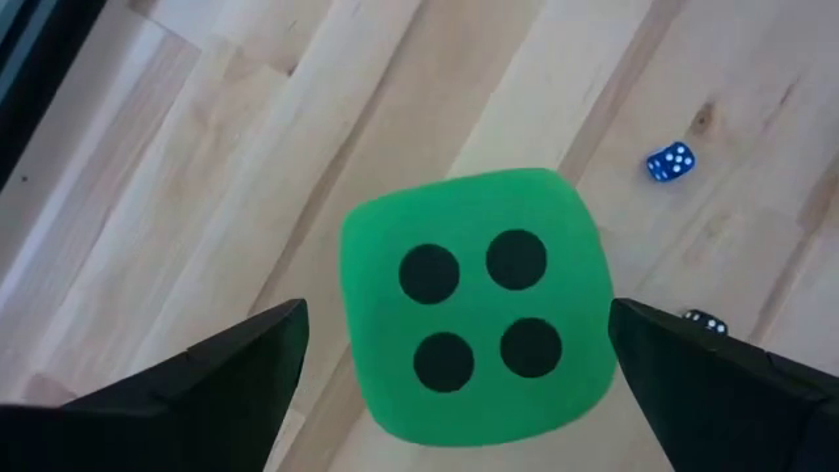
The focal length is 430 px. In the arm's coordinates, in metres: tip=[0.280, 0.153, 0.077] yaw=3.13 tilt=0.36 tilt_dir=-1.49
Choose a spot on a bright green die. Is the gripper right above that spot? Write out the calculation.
Bright green die: pixel (473, 302)
Where the gripper would land: (460, 307)
Error right in the image ≈ 0.004 m
Error up in the image ≈ 0.001 m
Image right, in the arm's axes = (cos(yaw), sin(yaw)) = (cos(3.13), sin(3.13)) = (-1.000, 0.012)
Image up, in the arm's axes = (-sin(yaw), cos(yaw)) = (-0.012, -1.000)
Move = error right * image right + error up * image up = 0.004 * (-1.000, 0.012) + 0.001 * (-0.012, -1.000) = (-0.004, -0.001) m
Target = tip + move = (0.280, 0.153) + (-0.004, -0.001) = (0.276, 0.152) m
Distance to move = sqrt((-0.004)^2 + (-0.001)^2) = 0.004 m
Lined up (within 0.02 m)? 0.004 < 0.02, so yes
